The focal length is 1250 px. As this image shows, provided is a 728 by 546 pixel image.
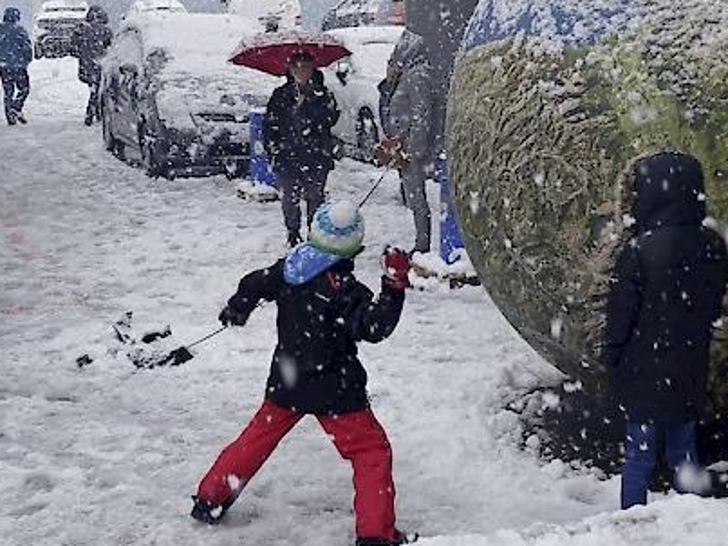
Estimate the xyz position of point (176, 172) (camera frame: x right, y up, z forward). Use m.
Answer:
(-2.18, 1.17, 14.76)

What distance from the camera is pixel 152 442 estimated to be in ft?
19.6

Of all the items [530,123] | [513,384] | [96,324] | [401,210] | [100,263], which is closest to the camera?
[530,123]

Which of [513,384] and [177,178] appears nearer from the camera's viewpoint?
[513,384]

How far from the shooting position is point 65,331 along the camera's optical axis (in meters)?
8.05

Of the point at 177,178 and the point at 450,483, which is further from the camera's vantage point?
the point at 177,178

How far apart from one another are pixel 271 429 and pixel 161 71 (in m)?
10.2

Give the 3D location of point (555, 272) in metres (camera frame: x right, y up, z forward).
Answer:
(0.80, 0.00, 5.18)

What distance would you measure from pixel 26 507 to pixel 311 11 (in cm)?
5041

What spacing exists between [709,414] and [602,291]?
0.72 meters

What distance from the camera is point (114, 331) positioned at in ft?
25.5

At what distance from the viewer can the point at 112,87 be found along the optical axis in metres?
16.1

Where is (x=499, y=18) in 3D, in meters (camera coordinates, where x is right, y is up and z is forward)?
(0.61, 1.15, 5.62)

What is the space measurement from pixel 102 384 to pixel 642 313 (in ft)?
11.8

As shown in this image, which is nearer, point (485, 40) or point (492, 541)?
point (492, 541)

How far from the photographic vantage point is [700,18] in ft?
15.9

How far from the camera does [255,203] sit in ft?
42.0

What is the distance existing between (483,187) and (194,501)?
1833 millimetres

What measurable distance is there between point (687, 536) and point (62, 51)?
1299 inches

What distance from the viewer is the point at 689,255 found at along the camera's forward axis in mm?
4260

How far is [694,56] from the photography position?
480 centimetres

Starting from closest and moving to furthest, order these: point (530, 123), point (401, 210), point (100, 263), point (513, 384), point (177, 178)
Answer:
1. point (530, 123)
2. point (513, 384)
3. point (100, 263)
4. point (401, 210)
5. point (177, 178)

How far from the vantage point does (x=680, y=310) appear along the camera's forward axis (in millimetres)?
4273
